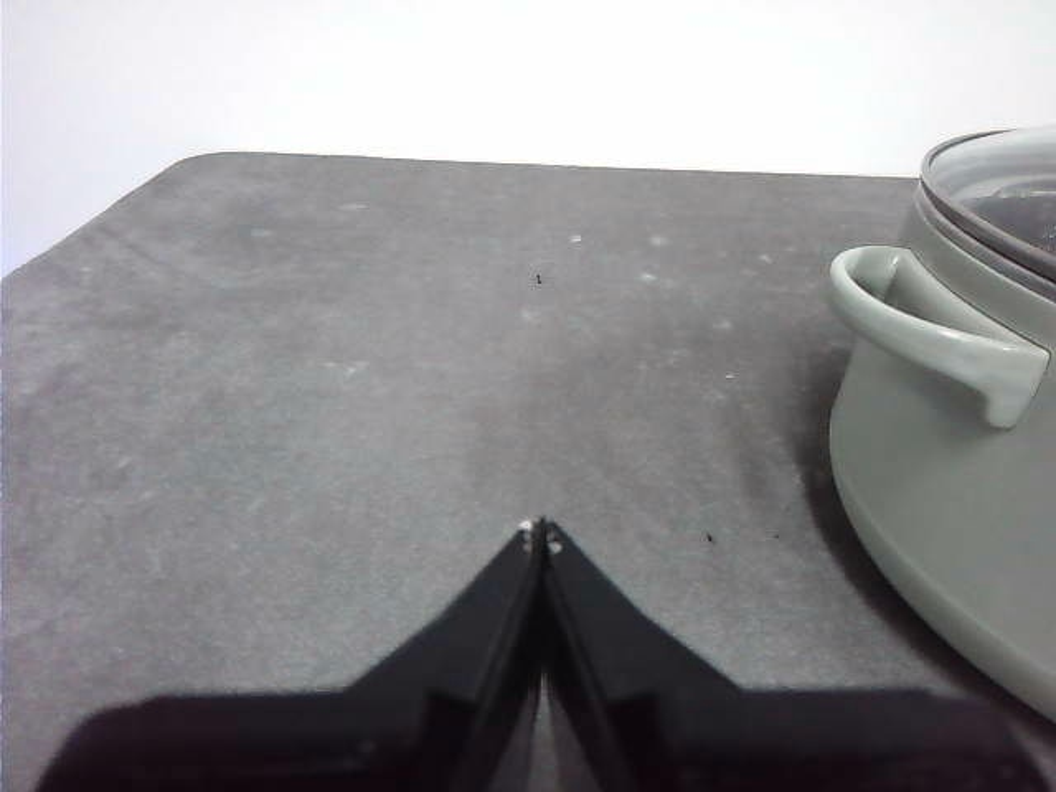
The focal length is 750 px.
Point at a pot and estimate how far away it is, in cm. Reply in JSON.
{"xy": [944, 413], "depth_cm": 22.7}
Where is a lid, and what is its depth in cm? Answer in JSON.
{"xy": [992, 180], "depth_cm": 29.7}
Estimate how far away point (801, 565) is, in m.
0.298
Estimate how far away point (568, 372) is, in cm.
41.8
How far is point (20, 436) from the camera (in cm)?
34.9
